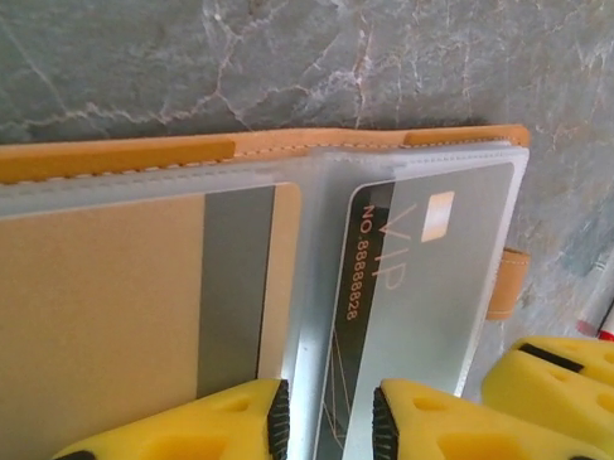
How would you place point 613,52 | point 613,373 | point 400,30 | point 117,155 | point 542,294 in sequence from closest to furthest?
point 117,155
point 400,30
point 613,373
point 613,52
point 542,294

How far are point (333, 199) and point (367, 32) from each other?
0.03 meters

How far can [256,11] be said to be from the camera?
0.08m

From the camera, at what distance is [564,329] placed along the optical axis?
27.4 cm

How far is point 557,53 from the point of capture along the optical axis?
152 millimetres

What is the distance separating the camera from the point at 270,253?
0.08 meters

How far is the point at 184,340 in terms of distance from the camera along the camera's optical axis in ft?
0.25

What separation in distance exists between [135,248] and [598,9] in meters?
0.17

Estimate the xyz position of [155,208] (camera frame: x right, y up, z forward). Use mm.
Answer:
(-20, 3, 66)

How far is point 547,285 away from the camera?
0.740ft

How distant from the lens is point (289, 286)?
0.09 meters

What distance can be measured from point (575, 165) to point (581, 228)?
48 millimetres

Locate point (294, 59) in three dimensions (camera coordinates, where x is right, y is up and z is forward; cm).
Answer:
(-0.2, 2.9, 8.5)

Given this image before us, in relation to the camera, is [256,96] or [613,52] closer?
[256,96]

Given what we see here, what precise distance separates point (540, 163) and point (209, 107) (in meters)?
0.14

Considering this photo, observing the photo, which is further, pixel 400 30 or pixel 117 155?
pixel 400 30

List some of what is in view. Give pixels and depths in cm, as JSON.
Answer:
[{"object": "grey VIP credit card", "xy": [431, 280], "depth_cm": 11.5}]

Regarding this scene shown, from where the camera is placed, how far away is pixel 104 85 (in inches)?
2.59
